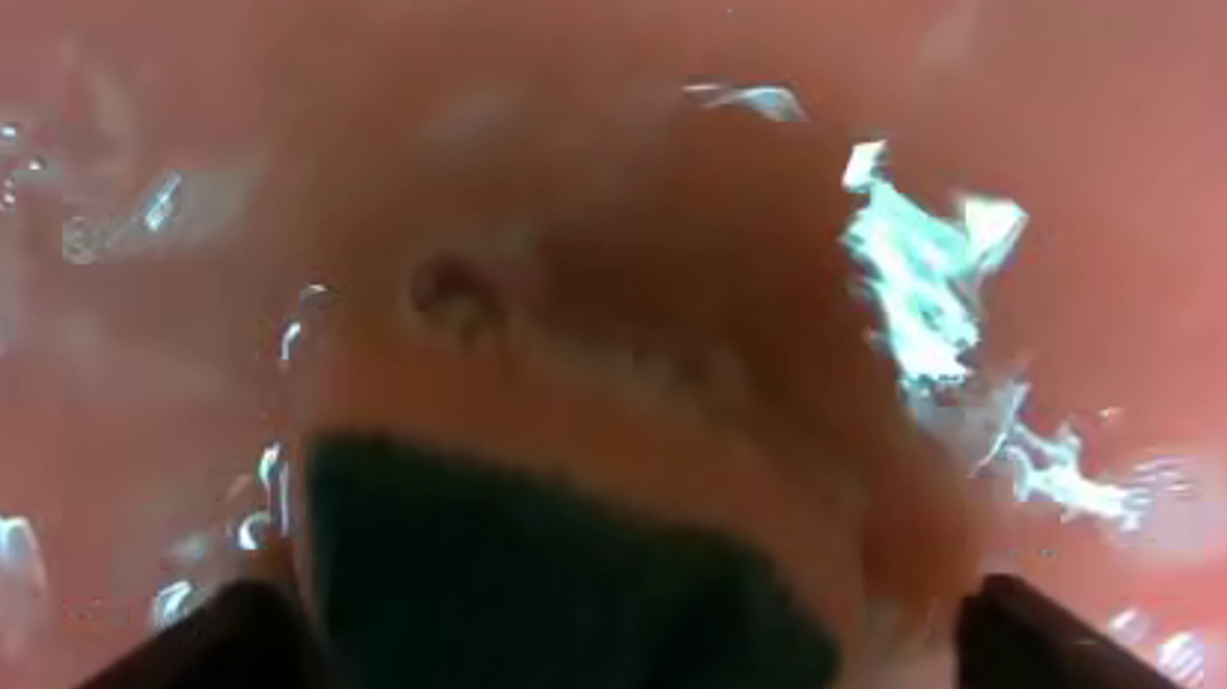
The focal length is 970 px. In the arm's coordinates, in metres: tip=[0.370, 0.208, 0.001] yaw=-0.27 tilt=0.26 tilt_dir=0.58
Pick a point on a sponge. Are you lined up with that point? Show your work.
Sponge: pixel (560, 637)
Going straight down, the gripper lands at: (627, 620)
Error right in the image: about -0.008 m
Error up in the image: about 0.006 m
Image right, in the arm's axes = (cos(yaw), sin(yaw)) = (cos(-0.27), sin(-0.27)) = (0.964, -0.267)
Image up, in the arm's axes = (-sin(yaw), cos(yaw)) = (0.267, 0.964)
Move = error right * image right + error up * image up = -0.008 * (0.964, -0.267) + 0.006 * (0.267, 0.964) = (-0.006, 0.008) m
New position = tip + move = (0.370, 0.208) + (-0.006, 0.008) = (0.364, 0.216) m
Length of the move = sqrt((-0.006)^2 + 0.008^2) = 0.010 m
Lined up (within 0.02 m)? 0.010 < 0.02, so yes
